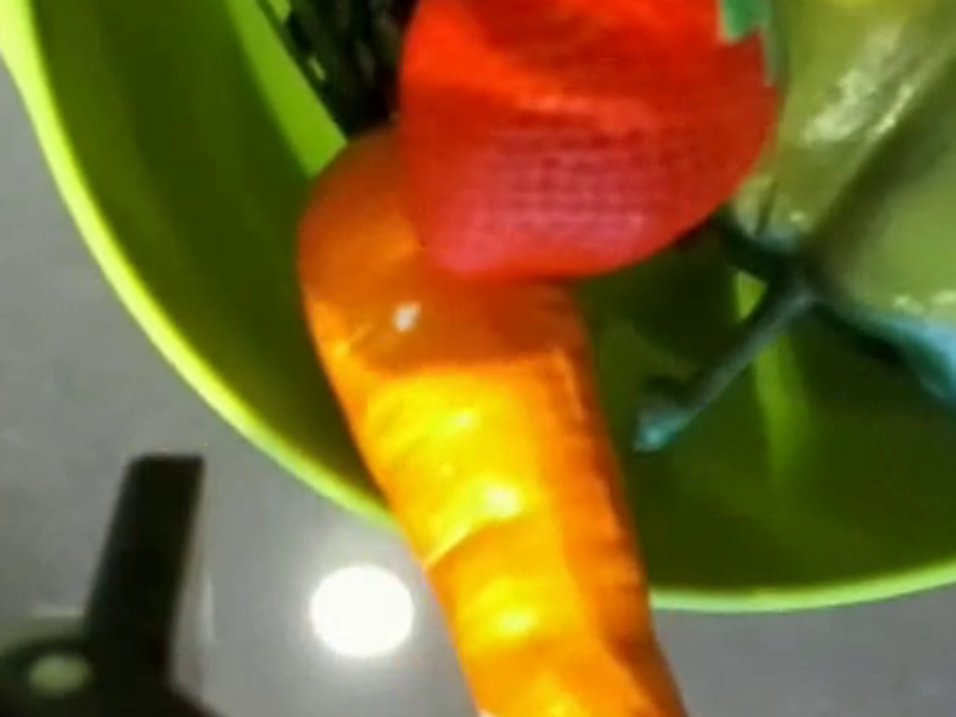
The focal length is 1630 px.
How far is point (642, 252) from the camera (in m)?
0.193
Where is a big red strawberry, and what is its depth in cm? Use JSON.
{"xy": [591, 61], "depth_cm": 17.7}
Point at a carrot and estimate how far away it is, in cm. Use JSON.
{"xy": [453, 357], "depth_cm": 20.4}
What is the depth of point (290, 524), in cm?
33.6
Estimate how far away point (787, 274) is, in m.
0.218
